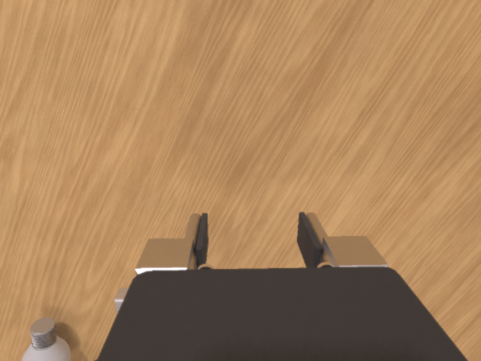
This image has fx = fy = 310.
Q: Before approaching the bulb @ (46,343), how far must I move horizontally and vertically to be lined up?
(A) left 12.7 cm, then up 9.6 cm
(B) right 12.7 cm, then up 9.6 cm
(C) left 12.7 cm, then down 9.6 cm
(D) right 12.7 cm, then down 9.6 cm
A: C
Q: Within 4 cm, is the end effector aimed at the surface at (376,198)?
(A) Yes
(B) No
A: B
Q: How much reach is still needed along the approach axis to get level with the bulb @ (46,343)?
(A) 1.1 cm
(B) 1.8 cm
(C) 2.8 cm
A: C
